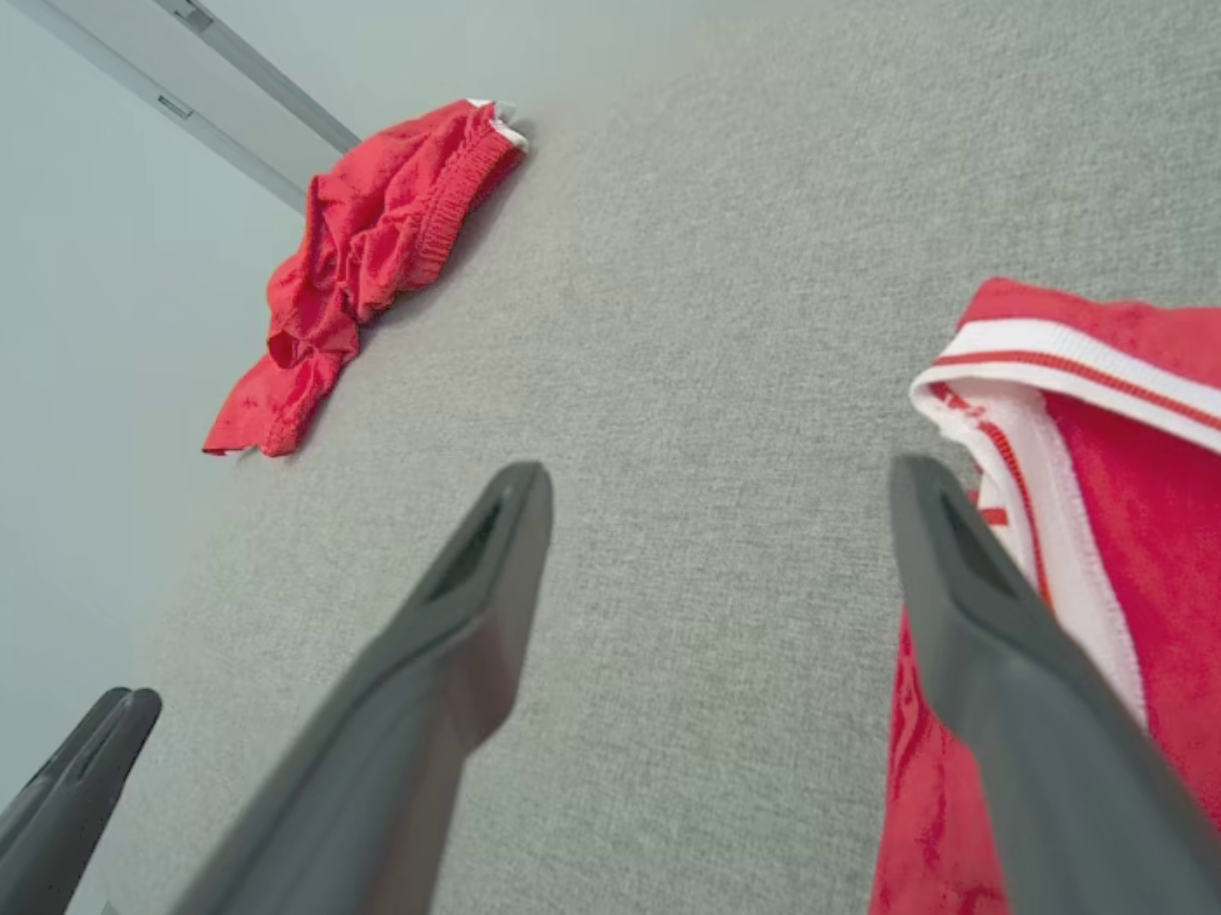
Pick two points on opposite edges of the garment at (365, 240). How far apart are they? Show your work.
Real span ≈ 26.6 cm
Edge pixels: (215, 453), (464, 101)
Span in pixels = √((464 - 215)² + (453 - 101)²) = 431 px
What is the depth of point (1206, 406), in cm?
13.8
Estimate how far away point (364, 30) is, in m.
0.95
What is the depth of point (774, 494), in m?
0.23
